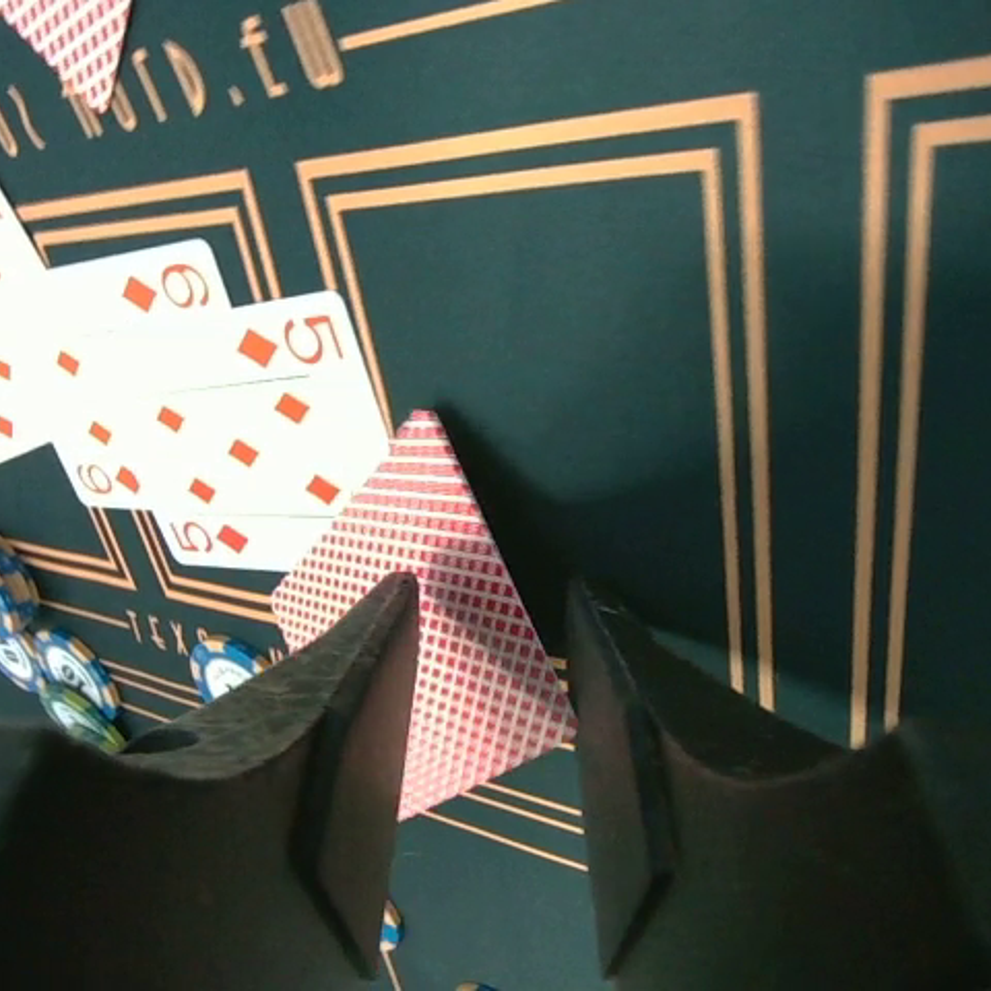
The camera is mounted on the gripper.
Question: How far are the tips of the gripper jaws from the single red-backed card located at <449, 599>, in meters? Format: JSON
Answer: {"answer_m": 0.012}

